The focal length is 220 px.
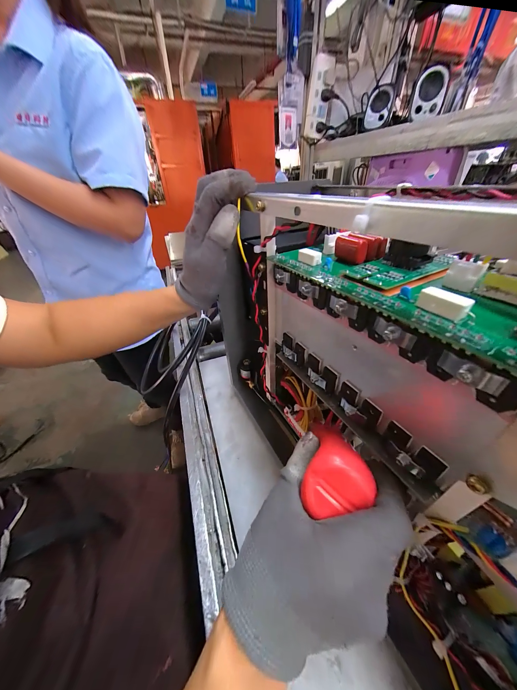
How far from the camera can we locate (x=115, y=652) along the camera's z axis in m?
0.27

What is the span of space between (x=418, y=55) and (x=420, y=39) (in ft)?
0.48

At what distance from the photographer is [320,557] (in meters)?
0.12

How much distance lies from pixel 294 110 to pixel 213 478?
103.4 cm

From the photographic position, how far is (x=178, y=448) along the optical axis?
1007mm

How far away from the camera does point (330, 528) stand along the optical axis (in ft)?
0.43

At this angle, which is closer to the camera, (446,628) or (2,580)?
(446,628)

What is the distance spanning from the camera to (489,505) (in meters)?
0.14

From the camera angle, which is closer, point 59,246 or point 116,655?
point 116,655

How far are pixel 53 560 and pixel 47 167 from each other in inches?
23.43

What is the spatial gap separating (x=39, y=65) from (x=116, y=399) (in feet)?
4.91

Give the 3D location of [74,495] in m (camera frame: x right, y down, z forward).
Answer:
(-0.281, 0.229, 0.341)

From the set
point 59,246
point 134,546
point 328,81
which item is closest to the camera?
point 134,546

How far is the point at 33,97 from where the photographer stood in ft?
1.19

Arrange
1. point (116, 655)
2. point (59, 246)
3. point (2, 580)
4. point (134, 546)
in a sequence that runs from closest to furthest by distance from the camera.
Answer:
point (2, 580), point (116, 655), point (134, 546), point (59, 246)

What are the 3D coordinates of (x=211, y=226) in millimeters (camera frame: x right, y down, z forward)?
(-45, -115, 217)

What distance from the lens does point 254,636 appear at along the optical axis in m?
0.12

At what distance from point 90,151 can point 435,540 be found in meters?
0.70

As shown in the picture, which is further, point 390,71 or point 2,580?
point 390,71

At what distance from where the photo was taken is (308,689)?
0.555ft

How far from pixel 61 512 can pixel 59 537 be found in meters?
0.05

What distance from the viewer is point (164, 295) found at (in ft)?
0.92

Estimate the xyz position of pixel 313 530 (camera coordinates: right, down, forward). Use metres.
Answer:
(0.032, 0.110, 0.133)
